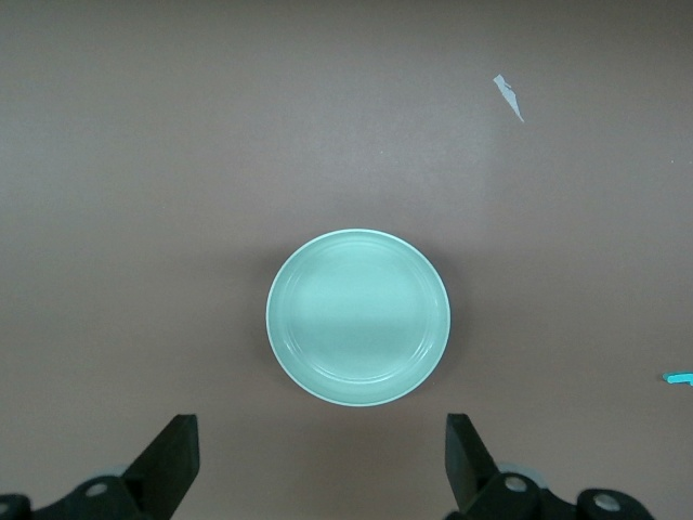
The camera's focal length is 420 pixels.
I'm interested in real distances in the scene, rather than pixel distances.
**How far off is point [15, 219] from point [409, 393]?**
Approximately 50.2 centimetres

**what's the real distance point [441, 285] to point [59, 158]**
Approximately 44.9 centimetres

**Does the gap between the lens and point [59, 158] exceed 26 centimetres?**
Yes

**how far apart point [589, 154] and point [214, 134]**
Approximately 40.2 centimetres

**Determine whether point [214, 134] is positioned at a distance of less than 20 centimetres from the camera.**
No

